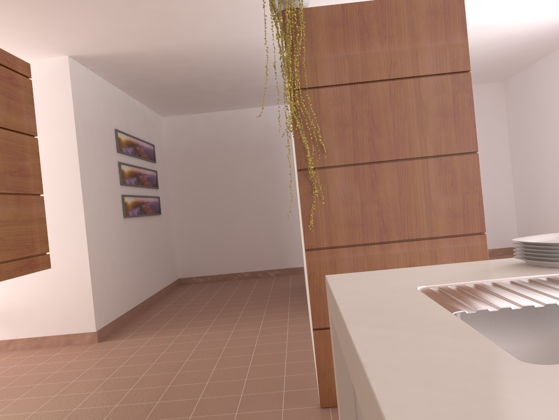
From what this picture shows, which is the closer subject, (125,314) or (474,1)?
(474,1)

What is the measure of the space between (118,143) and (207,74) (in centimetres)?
121

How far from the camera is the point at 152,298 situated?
19.1 feet

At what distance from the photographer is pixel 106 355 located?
3.78m

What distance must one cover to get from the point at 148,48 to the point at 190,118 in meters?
2.98

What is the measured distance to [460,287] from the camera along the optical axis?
1.18m

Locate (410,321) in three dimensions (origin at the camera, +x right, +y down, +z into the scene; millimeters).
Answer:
(244, 207, 901)

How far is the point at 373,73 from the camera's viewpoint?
2.40 meters

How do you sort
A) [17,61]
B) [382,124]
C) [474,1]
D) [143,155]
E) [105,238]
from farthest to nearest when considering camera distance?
[143,155] → [105,238] → [474,1] → [17,61] → [382,124]

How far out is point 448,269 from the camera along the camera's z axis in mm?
1439

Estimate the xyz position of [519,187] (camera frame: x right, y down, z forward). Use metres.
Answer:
(3.39, -0.31, 6.84)

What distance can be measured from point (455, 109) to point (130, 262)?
3.91 m

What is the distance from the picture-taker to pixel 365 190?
2.41 meters

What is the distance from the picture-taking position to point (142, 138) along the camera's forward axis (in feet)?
19.9

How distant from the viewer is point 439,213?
7.87 ft

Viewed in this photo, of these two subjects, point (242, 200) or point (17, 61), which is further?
point (242, 200)

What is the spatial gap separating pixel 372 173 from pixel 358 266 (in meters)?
0.46

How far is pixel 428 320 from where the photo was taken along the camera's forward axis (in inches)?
35.1

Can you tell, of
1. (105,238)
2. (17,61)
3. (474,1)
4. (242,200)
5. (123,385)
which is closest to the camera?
(17,61)

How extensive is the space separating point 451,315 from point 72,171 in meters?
3.95

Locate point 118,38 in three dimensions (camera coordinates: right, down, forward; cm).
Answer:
(-130, -138, 390)

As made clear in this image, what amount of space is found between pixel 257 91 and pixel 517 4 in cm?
311

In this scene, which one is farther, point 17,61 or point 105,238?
point 105,238
